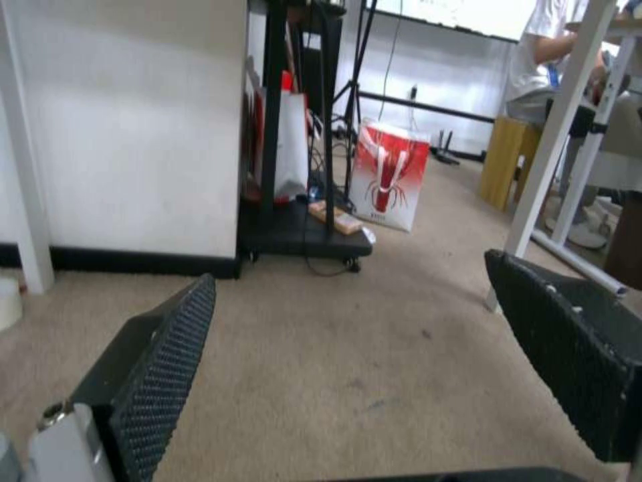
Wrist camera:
From the camera's viewpoint, the closer of the spot at column 544, row 43 and the spot at column 328, row 375 is the spot at column 328, row 375.
The picture puts the spot at column 549, row 224 at a depth of 1.77 m.
Between the spot at column 339, row 141 and the spot at column 545, row 24, the nearer to the camera turns out to be the spot at column 545, row 24.
